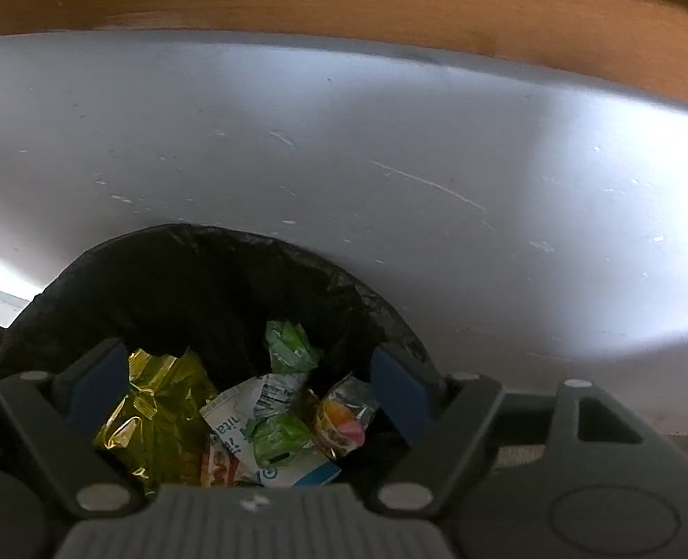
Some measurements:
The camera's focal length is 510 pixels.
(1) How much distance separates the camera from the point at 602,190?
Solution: About 192mm
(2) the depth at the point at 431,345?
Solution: About 384mm
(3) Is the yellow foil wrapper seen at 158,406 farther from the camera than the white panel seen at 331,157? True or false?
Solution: True
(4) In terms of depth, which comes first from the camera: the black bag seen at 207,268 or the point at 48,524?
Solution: The point at 48,524
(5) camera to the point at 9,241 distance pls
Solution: About 413mm
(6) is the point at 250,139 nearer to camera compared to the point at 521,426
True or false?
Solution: False
